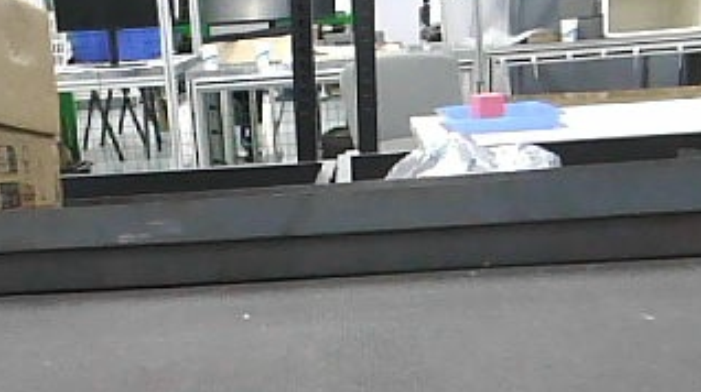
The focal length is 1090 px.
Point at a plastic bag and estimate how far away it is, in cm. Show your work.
Location: (453, 157)
Opposite edges: (402, 159), (541, 148)
Span in pixels = sqrt((541 - 402)^2 + (159 - 148)^2) = 139 px
True span: about 20.7 cm
Distance = focal length * true span / span in pixels = 1090 * 20.7 / 139 = 162.3 cm
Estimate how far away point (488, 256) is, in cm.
93.8
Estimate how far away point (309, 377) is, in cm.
70.8
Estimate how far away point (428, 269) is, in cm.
94.5
